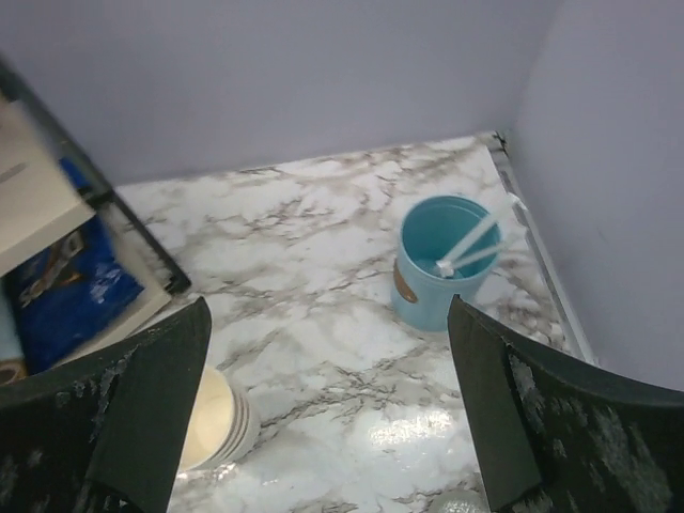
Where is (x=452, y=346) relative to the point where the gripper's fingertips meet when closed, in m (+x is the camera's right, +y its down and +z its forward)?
(0.044, 0.011, -0.002)

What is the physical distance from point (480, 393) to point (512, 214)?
0.567 m

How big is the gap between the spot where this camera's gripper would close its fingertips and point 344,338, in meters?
0.407

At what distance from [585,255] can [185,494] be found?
57.0cm

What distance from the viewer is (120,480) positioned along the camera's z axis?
9.0 centimetres

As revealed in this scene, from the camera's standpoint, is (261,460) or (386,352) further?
(386,352)

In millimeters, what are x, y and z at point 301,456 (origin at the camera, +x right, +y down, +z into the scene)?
(-50, 229, 483)

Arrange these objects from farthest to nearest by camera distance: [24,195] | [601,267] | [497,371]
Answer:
[601,267] > [24,195] > [497,371]

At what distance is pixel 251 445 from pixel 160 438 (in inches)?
14.68

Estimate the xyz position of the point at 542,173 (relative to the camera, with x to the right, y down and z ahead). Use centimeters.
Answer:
(29.3, -12.6, 62.0)

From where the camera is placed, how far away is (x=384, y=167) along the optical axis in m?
0.678

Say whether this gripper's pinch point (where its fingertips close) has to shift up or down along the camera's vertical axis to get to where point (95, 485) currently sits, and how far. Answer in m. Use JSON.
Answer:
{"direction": "down", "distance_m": 0.025}

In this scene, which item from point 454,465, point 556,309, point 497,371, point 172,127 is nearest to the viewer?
point 497,371

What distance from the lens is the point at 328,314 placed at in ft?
1.849

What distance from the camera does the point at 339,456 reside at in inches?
18.95

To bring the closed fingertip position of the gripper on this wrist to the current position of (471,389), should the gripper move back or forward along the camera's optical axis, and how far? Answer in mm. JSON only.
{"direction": "back", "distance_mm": 24}

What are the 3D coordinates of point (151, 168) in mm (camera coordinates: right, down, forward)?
(-311, -145, 671)

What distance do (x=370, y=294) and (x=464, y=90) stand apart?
33.3 cm

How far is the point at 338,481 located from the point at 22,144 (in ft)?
1.599

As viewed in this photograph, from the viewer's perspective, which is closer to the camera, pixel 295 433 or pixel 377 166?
pixel 295 433

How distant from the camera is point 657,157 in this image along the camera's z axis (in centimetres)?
40.4

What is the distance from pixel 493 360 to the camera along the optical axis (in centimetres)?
10.6

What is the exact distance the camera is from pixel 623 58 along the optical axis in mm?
428

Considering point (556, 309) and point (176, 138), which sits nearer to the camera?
point (556, 309)

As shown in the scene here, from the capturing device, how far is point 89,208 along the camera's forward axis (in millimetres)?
389

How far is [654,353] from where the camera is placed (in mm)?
449

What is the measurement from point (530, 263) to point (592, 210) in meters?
0.107
